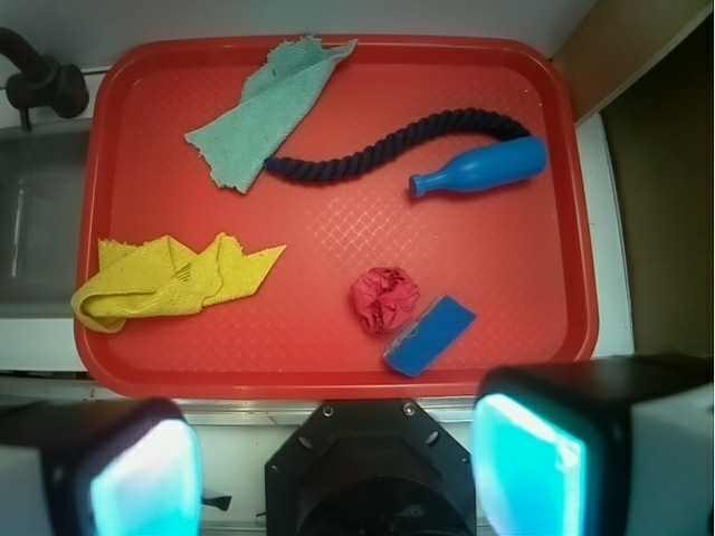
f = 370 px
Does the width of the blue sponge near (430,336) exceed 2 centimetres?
yes
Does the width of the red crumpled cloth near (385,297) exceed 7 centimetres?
no
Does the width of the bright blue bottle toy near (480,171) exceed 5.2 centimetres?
no
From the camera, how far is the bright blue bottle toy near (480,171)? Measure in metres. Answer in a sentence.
The estimated depth of the bright blue bottle toy near (480,171) from the camera is 0.283 metres.
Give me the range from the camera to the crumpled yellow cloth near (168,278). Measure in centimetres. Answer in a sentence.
The z-distance from the camera to the crumpled yellow cloth near (168,278) is 27.4 centimetres.
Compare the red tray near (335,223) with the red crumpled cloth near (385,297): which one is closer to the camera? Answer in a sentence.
Of the red tray near (335,223) and the red crumpled cloth near (385,297), the one in front from the camera's view is the red crumpled cloth.
